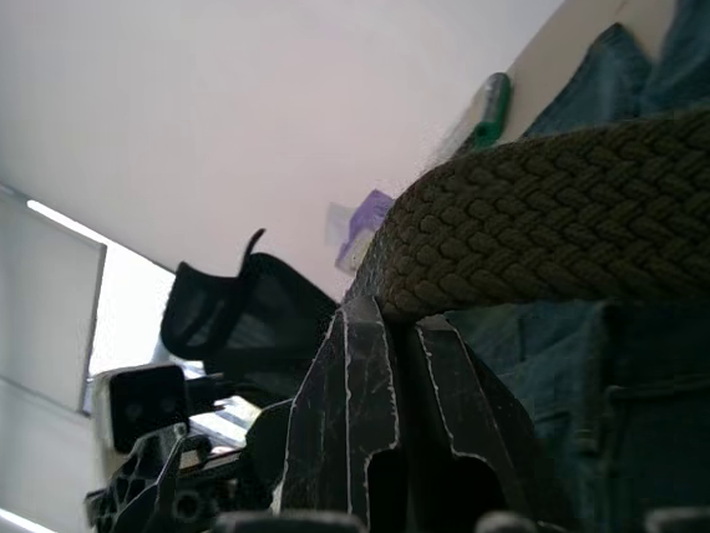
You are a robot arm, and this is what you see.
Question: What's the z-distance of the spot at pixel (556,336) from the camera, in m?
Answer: 0.256 metres

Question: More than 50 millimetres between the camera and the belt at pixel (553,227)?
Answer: Yes

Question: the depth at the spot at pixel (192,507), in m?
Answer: 0.192 metres

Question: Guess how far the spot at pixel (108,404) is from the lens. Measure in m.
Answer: 0.239 metres

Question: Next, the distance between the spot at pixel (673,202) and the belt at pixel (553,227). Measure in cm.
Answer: 1.5 centimetres

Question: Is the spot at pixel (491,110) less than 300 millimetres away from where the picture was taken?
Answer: No

